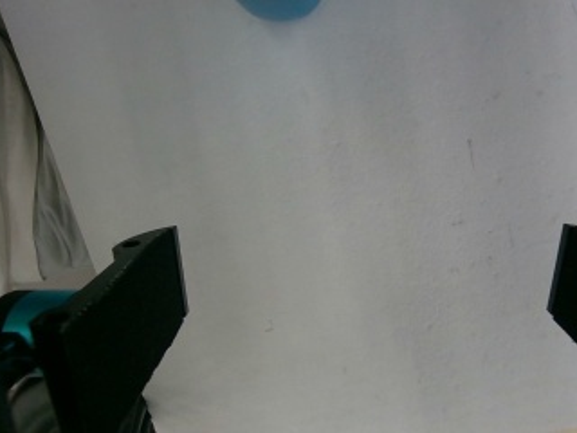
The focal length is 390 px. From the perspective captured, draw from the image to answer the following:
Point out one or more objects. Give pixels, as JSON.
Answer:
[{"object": "bottle", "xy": [276, 9]}]

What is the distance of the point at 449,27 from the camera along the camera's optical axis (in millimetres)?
197

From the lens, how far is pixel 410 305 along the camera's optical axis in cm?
22.9

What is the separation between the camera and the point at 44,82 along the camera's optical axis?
0.243 meters

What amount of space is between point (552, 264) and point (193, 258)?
0.211m

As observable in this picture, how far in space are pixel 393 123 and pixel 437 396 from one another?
0.169 m

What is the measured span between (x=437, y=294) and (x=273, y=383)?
0.390ft

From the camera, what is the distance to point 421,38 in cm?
20.1

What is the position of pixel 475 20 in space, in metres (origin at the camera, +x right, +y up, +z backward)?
(0.097, 0.102, -0.194)

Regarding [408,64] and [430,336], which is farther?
[430,336]

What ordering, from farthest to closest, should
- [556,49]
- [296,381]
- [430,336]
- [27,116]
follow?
1. [27,116]
2. [296,381]
3. [430,336]
4. [556,49]

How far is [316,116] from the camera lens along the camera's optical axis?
21.8 cm

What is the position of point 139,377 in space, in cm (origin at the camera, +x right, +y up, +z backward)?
(-3.0, -3.3, -8.2)

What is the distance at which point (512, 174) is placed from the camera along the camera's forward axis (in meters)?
0.204

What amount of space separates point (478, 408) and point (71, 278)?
0.408 meters

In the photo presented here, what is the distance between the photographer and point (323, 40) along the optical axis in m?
0.210

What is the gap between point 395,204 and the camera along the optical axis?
0.719ft

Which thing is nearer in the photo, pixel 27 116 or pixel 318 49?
pixel 318 49
